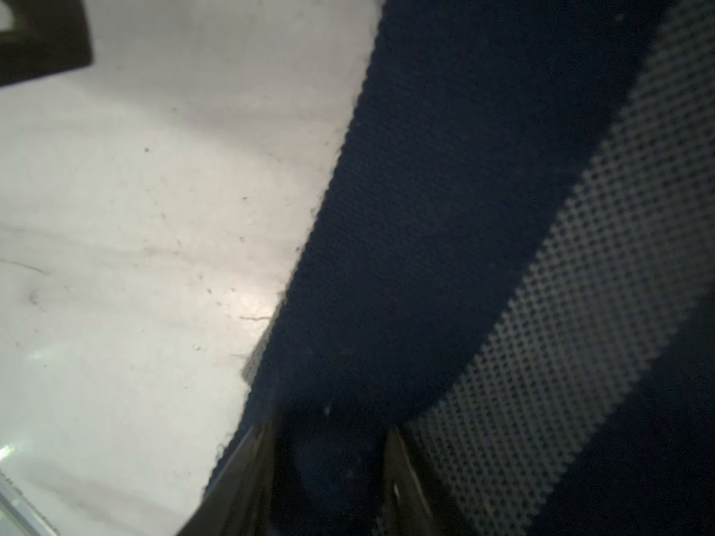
Camera-to-pixel (429, 403) range?
97 mm.
Camera-to-pixel (355, 230) range?
97 mm.
Camera-to-pixel (395, 441) range?
86 mm.
Camera-to-pixel (185, 206) range?
110 mm.
Camera-to-pixel (268, 203) range?
104 mm.
